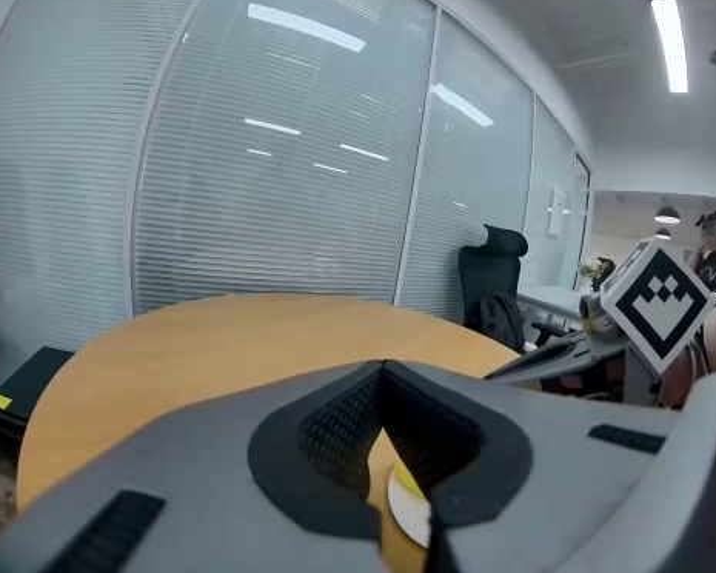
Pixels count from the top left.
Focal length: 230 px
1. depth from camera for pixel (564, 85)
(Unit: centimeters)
131.8 cm
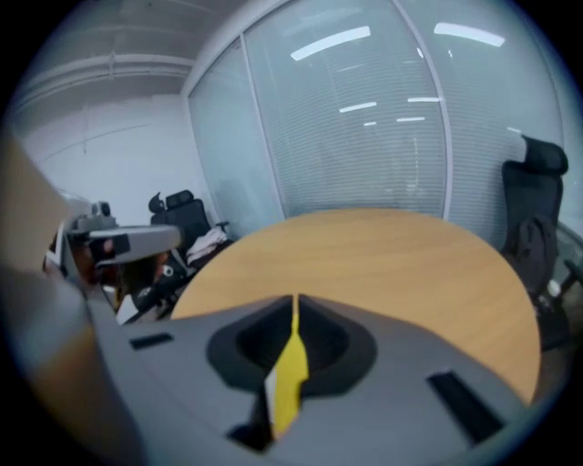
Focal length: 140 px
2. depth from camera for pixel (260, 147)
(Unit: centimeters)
94.6 cm
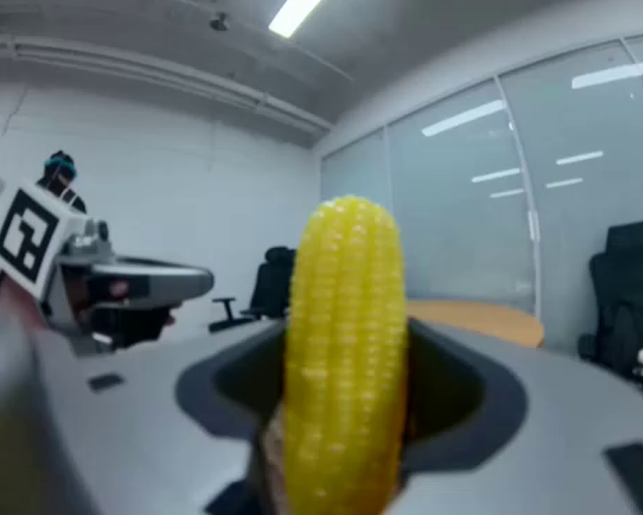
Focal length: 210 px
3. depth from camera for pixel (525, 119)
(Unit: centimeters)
79.5 cm
